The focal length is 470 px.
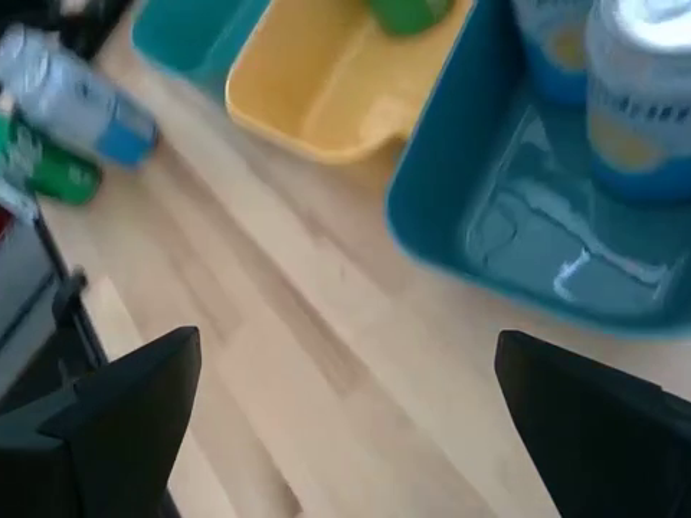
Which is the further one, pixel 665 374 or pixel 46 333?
pixel 46 333

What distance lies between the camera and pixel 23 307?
1921mm

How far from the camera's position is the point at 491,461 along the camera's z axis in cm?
25.7

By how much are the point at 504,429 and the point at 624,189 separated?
0.456 ft

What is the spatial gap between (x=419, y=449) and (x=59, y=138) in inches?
17.81

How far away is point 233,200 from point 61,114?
0.561ft

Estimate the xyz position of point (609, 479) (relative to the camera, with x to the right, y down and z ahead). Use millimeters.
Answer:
(41, 35, 76)

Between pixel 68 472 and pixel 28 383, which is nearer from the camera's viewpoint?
pixel 68 472

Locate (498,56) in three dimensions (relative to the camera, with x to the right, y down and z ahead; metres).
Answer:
(0.085, -0.114, 0.270)

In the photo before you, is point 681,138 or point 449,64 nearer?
point 681,138

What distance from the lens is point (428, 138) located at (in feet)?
0.809

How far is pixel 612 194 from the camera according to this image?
0.852ft

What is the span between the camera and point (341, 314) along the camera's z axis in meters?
0.321

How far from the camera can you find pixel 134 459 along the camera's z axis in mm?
72

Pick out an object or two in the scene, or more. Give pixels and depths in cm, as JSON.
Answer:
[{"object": "blue tray", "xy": [592, 274], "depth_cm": 25.9}]

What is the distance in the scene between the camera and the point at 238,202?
1.295 ft

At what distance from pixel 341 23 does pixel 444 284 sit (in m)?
0.221

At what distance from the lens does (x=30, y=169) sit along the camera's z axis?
1.408 feet
